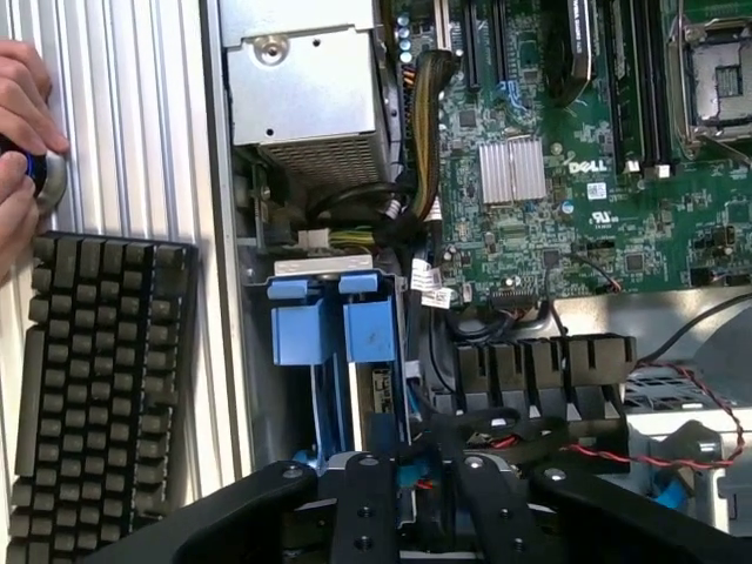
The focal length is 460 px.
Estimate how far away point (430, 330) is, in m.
0.311
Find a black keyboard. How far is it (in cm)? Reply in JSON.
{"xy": [108, 358], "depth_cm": 35.0}
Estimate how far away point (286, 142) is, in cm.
20.2
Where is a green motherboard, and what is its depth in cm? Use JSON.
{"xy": [675, 232], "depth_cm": 32.8}
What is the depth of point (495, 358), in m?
0.265
